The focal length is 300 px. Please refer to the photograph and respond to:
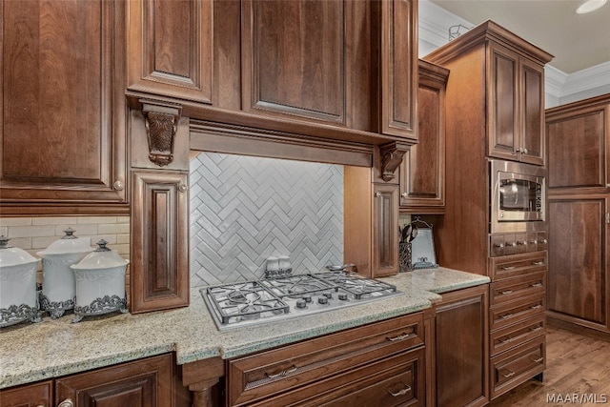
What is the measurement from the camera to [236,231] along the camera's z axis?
1812mm

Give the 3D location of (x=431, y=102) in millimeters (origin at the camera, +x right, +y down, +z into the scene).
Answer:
(965, -772, 2318)

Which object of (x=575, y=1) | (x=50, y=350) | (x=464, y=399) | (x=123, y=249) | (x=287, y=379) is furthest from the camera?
(x=575, y=1)

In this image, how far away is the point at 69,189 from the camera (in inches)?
46.7

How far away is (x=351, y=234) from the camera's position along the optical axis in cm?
215

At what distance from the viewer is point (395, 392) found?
1.45m

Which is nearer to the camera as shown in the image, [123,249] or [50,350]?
[50,350]

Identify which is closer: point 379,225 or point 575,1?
point 379,225

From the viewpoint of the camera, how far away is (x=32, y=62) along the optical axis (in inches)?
45.0

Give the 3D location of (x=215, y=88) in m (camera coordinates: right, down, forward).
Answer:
(-0.42, -0.54, 1.42)

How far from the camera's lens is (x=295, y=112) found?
161cm

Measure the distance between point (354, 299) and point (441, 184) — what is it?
1337 millimetres

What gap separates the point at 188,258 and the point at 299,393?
0.75m

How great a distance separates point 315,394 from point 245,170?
122 centimetres

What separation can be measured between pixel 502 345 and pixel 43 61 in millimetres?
3032

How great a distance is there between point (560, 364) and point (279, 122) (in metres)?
3.31

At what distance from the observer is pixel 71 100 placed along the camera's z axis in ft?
3.93

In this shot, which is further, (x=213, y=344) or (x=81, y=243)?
(x=81, y=243)

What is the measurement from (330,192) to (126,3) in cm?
149

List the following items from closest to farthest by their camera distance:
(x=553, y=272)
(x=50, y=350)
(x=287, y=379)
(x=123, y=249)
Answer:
(x=50, y=350) < (x=287, y=379) < (x=123, y=249) < (x=553, y=272)

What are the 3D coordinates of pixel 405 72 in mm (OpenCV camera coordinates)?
(627, -814, 1892)

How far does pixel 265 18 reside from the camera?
60.6 inches

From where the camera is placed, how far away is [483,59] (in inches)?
83.4
